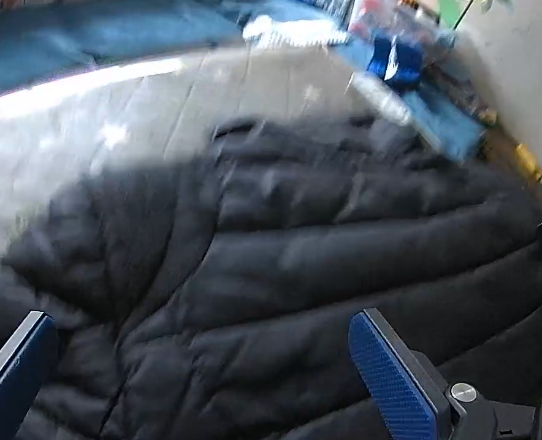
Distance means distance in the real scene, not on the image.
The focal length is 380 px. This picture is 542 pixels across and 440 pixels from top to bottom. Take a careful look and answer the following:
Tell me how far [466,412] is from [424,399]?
0.035ft

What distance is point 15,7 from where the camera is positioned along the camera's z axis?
1.001m

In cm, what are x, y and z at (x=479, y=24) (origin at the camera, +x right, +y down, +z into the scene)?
(85.6, -72.9, 115.4)

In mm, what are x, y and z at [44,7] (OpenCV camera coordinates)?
(-851, -841, 1085)

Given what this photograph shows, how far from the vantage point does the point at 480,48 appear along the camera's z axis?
1.199 m

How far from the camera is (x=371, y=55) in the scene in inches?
53.63

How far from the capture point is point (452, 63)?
133.6cm

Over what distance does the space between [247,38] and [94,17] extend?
1.886 feet

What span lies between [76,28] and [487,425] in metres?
1.387

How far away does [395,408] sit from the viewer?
8.3 centimetres

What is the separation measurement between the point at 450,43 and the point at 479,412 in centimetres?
143.8

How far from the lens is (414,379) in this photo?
79 millimetres

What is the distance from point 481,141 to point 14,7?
1.788 metres

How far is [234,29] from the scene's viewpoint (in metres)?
1.291

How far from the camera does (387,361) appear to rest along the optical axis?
0.295 feet

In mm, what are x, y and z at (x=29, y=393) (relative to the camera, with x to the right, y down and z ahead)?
(-60, 46, 74)

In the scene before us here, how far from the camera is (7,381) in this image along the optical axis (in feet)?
0.212
